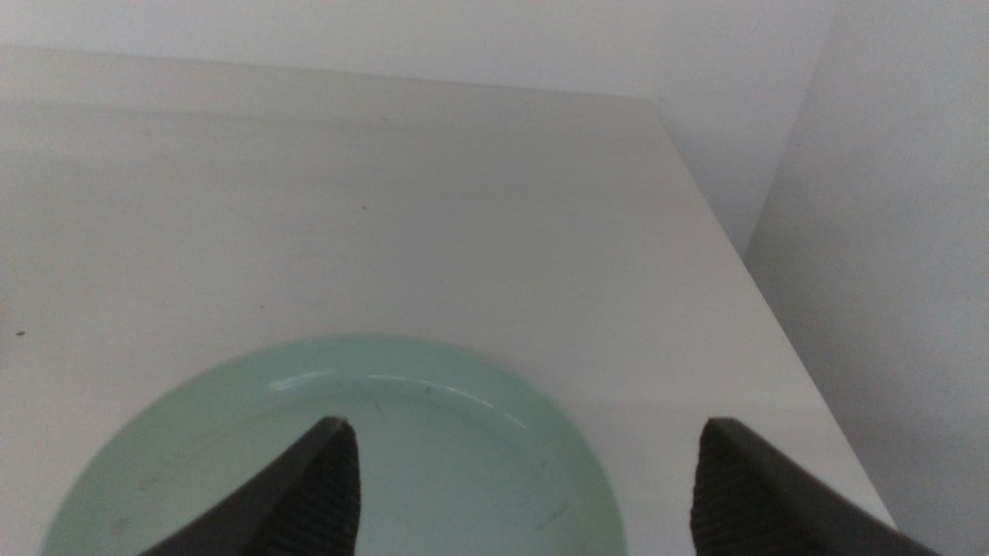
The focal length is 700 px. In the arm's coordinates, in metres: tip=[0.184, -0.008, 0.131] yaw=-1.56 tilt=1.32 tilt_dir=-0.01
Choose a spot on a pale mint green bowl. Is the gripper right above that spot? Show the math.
Pale mint green bowl: pixel (425, 464)
Spot straight below the gripper: below the picture
Offset right in the picture ≈ -0.022 m
Offset up in the picture ≈ 0.100 m
Picture right, in the arm's axes = (cos(yaw), sin(yaw)) = (cos(-1.56), sin(-1.56)) = (0.011, -1.000)
Picture up, in the arm's axes = (-sin(yaw), cos(yaw)) = (1.000, 0.011)
Move = offset right * picture right + offset up * picture up = -0.022 * (0.011, -1.000) + 0.100 * (1.000, 0.011) = (0.100, 0.023) m
Target = tip + move = (0.184, -0.008) + (0.100, 0.023) = (0.284, 0.015) m
Length of the move = sqrt(0.100^2 + 0.023^2) = 0.103 m
Lined up (within 0.02 m)? 0.103 >= 0.02, so no
